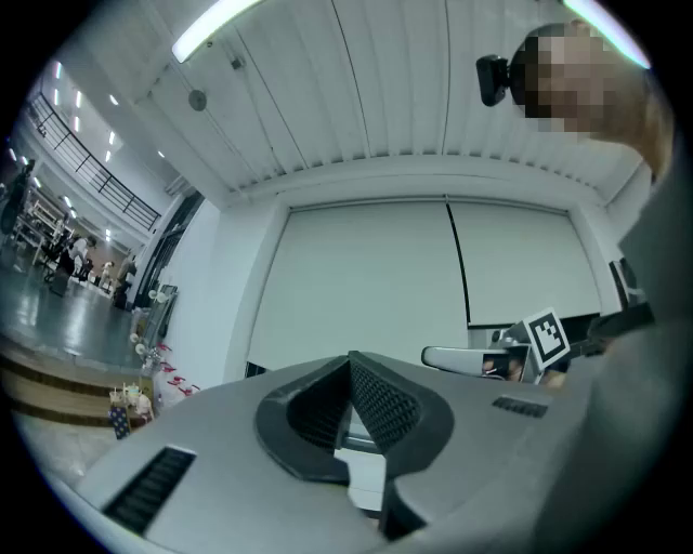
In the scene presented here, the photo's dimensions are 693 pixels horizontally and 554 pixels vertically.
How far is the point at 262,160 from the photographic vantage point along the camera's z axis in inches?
56.52

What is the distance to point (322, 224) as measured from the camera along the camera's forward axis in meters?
1.54

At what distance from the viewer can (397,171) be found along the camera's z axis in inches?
49.55

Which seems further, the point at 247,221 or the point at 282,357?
the point at 247,221

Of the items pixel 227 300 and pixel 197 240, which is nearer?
pixel 227 300

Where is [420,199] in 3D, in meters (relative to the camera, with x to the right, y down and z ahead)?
(0.679, -0.696, 1.354)

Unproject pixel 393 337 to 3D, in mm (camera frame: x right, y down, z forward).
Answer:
(298, 400, 985)

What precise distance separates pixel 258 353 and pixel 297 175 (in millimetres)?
1747

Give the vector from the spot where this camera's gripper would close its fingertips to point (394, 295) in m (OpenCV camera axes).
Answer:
(0.319, 0.092, 0.980)

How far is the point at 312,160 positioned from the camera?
1440mm

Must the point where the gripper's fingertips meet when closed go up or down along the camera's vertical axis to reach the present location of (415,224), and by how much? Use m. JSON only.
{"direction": "up", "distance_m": 0.476}

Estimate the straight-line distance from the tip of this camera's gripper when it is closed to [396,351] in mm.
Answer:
986

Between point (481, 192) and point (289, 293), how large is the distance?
1.98 meters

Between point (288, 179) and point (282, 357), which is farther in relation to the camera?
point (288, 179)

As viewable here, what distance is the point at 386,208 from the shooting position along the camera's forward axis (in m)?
1.42

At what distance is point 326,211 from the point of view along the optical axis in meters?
1.59

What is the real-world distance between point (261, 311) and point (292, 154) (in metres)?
1.54

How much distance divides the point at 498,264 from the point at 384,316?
0.96 m

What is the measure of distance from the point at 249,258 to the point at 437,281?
60.89 inches

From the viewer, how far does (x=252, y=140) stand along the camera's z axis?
3.934 ft

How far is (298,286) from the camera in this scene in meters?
1.32

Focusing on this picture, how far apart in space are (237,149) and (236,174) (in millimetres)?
382

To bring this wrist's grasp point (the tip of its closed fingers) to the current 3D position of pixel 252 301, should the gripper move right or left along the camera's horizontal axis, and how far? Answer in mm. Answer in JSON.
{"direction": "left", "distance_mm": 823}

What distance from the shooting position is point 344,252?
1.34 m

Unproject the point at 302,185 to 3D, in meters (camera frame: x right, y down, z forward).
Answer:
(-0.455, -0.918, 1.521)
